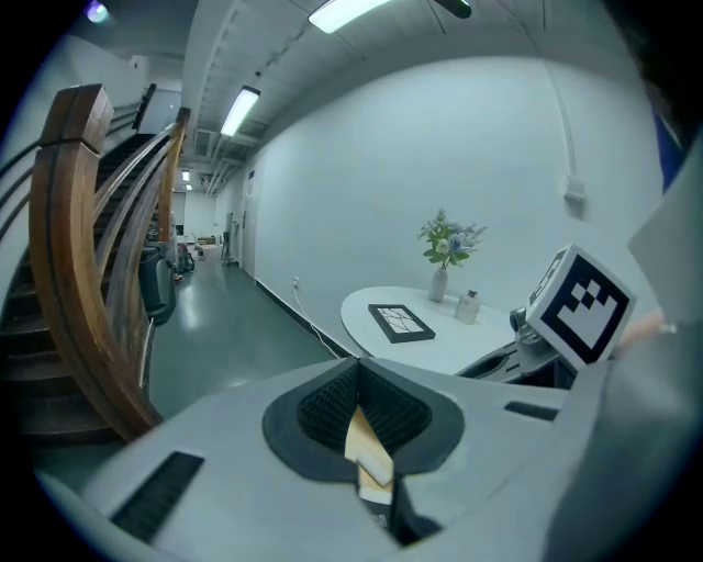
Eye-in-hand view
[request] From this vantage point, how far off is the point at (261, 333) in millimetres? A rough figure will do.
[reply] Roughly 1289 millimetres from the viewpoint.
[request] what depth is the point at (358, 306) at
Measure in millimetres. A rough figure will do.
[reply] Somewhere near 452 millimetres.
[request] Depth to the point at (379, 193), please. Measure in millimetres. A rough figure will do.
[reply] Estimated at 856 millimetres.
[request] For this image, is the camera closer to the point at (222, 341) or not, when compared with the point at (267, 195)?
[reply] yes
